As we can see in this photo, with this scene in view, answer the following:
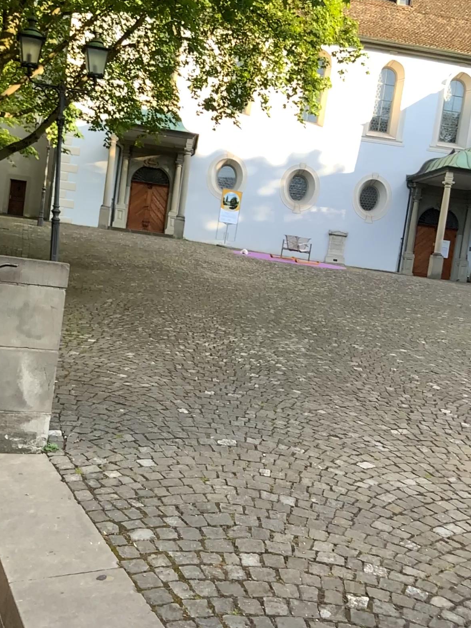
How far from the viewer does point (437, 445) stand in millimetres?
4074

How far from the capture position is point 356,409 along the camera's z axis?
15.5 feet

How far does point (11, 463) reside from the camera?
9.44 ft

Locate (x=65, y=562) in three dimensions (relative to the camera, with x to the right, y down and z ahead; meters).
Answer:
(-0.54, 0.79, 2.05)

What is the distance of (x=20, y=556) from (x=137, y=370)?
2846 mm

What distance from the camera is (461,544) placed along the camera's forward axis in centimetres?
267

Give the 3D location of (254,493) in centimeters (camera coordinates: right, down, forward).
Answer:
(9, 80, 289)

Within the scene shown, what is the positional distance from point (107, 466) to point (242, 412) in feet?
4.59

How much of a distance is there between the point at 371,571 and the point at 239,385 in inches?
105

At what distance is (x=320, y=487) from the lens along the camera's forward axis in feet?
10.1

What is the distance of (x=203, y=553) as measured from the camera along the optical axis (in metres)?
2.25

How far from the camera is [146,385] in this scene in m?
4.55

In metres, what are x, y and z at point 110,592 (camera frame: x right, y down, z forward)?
(-0.37, 0.82, 1.91)

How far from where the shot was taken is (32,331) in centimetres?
309

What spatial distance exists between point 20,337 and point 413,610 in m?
2.04

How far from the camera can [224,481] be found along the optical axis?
9.81 ft
